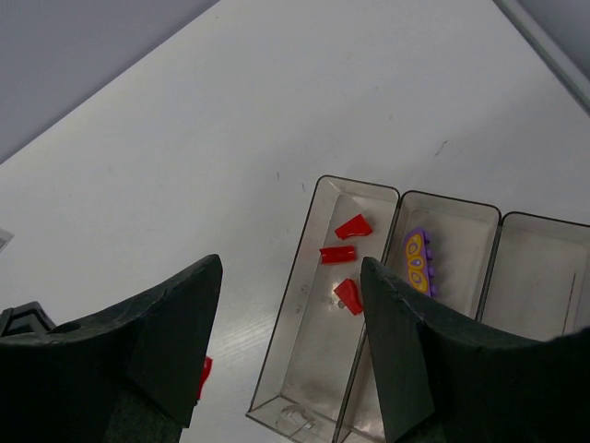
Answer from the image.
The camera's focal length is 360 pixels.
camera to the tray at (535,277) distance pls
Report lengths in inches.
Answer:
About 12.5 in
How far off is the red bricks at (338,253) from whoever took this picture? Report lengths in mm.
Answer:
About 369 mm
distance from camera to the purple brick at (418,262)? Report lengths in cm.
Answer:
About 32.1 cm
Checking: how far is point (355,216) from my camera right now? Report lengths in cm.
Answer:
About 36.6 cm
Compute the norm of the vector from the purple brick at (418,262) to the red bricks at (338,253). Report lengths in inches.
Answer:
About 3.2 in
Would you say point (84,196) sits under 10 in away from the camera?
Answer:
No
